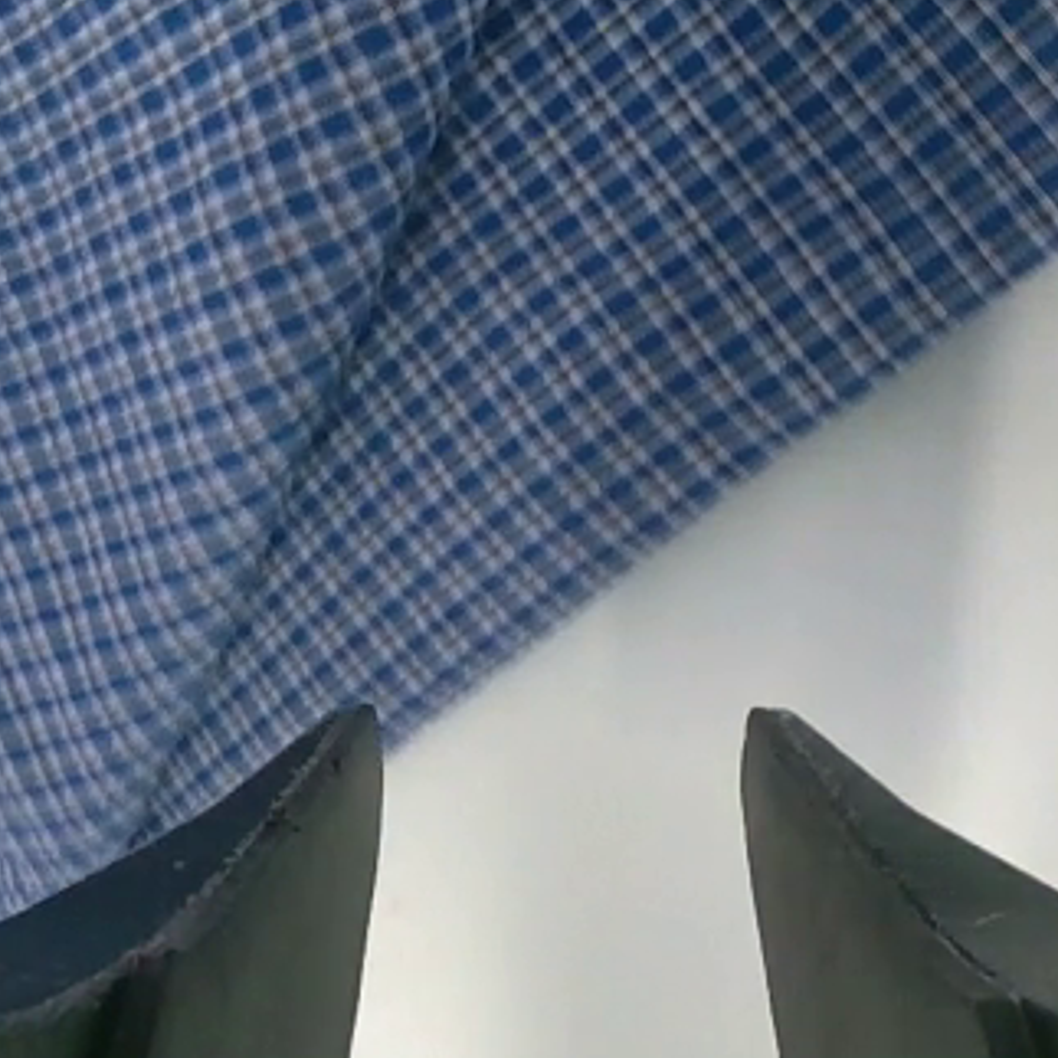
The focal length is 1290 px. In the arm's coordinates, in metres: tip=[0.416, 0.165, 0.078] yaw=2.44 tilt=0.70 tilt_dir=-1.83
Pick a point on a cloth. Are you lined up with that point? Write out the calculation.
Cloth: at (67, 319)
Going straight down, the gripper lands at: (712, 556)
Gap right in the image: about -0.109 m
Gap up in the image: about 0.039 m
Image right, in the arm's axes = (cos(yaw), sin(yaw)) = (cos(2.44), sin(2.44)) = (-0.764, 0.645)
Image up, in the arm's axes = (-sin(yaw), cos(yaw)) = (-0.645, -0.764)
Move = gap right * image right + gap up * image up = -0.109 * (-0.764, 0.645) + 0.039 * (-0.645, -0.764) = (0.058, -0.100) m
New position = tip + move = (0.416, 0.165) + (0.058, -0.100) = (0.474, 0.065) m
Length of the move = sqrt(0.058^2 + (-0.100)^2) = 0.116 m
Lined up (within 0.02 m)? 0.116 >= 0.02, so no
